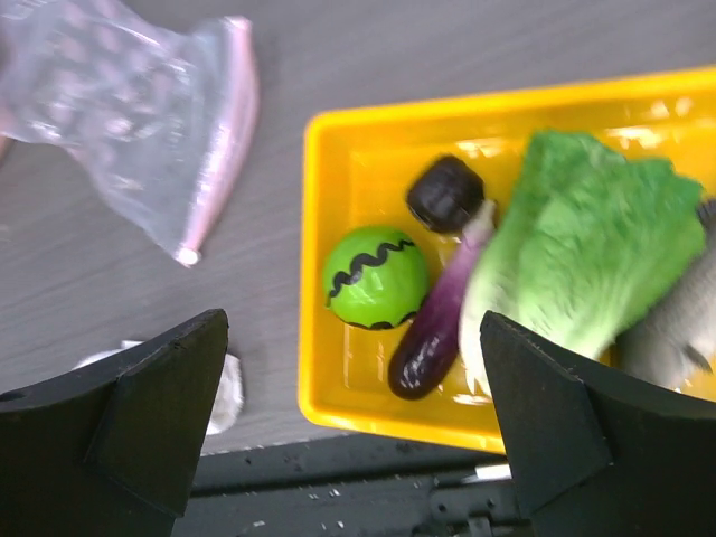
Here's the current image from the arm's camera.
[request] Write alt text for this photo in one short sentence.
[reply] A gripper is held over a yellow tray containing a leafy green vegetable, a green ball and other items.
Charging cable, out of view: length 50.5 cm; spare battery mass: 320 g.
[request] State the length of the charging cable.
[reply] The charging cable is 50.5 cm long.
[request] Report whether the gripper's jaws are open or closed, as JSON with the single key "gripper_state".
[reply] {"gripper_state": "open"}
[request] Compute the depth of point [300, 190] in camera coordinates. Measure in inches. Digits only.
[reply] 16.5
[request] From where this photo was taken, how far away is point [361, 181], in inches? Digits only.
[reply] 15.5
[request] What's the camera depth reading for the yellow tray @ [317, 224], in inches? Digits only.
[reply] 13.8
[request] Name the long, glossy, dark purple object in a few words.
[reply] An eggplant
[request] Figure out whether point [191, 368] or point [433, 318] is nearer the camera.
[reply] point [191, 368]
